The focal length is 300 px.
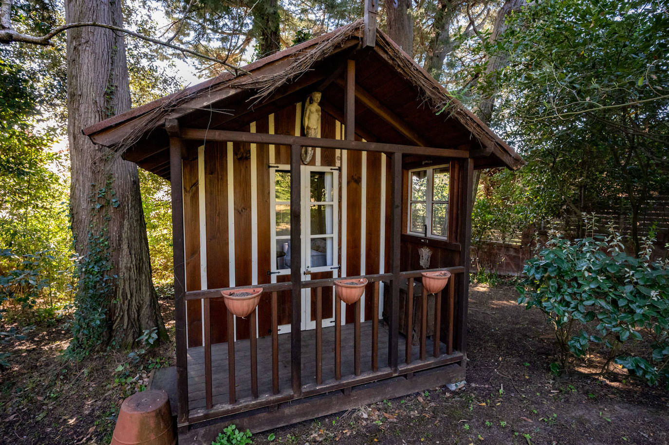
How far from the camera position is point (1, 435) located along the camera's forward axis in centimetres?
237

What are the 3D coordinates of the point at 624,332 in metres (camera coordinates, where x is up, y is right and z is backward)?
(-0.93, 2.46, -2.54)

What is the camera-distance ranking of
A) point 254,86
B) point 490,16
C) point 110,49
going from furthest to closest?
point 490,16 → point 110,49 → point 254,86

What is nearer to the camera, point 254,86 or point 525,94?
point 254,86

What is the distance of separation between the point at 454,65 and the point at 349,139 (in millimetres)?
6697

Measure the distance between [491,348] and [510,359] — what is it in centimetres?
30

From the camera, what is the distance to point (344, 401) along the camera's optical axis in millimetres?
2557

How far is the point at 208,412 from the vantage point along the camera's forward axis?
2133 millimetres

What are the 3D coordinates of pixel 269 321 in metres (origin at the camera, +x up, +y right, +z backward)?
(-1.18, -0.77, -3.58)

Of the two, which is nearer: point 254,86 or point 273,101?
point 254,86

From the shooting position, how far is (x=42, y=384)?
9.66 ft

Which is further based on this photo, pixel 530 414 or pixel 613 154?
pixel 613 154

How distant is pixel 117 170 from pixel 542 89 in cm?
504

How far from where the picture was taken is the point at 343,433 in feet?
7.75

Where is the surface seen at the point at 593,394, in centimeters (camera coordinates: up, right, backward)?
(-162, 245, -284)

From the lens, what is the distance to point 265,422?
2316mm

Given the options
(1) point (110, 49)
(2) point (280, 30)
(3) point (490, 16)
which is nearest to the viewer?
(1) point (110, 49)

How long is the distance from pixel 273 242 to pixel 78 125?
8.39ft

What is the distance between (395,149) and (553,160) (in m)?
4.30

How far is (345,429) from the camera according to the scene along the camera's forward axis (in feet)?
7.87

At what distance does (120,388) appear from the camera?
2.93 meters

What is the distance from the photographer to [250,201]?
134 inches

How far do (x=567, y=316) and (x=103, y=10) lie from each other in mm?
5915
